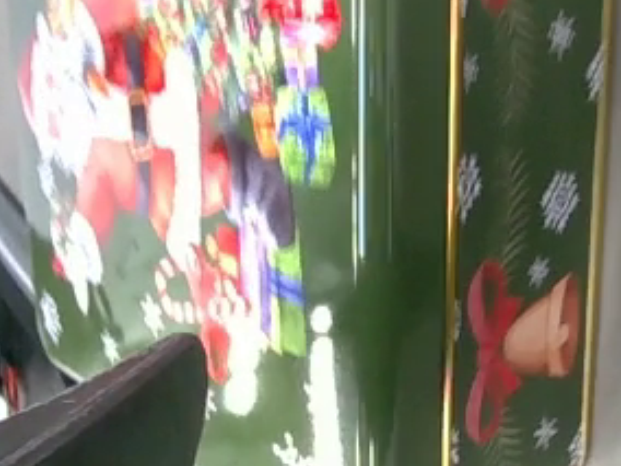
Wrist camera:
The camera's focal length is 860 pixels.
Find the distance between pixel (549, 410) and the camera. ~6.7 inches.
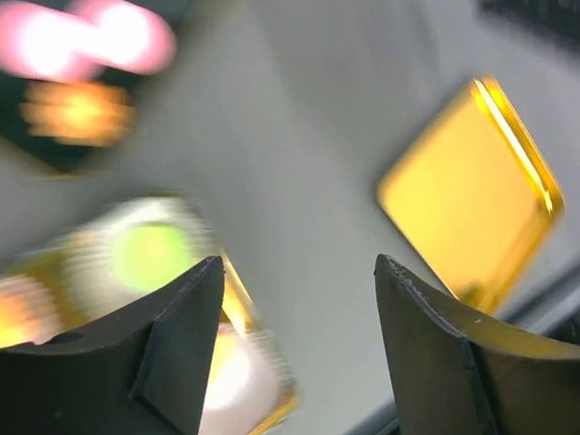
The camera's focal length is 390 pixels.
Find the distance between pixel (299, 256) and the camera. ~12.1 inches.
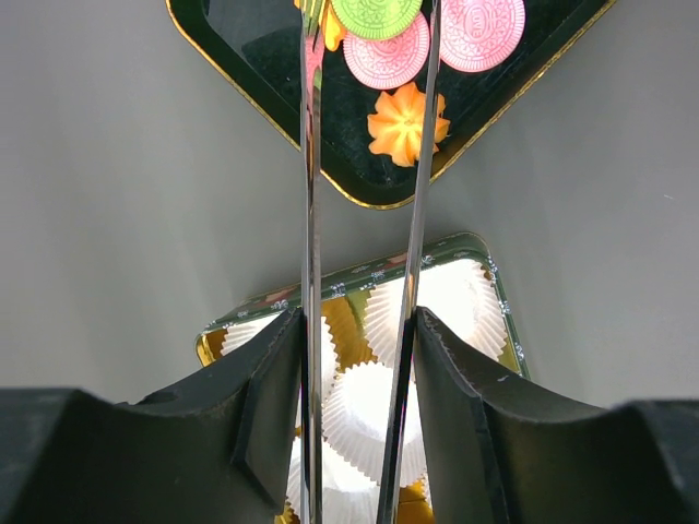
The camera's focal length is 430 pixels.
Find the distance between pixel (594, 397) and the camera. ~9.9 inches.
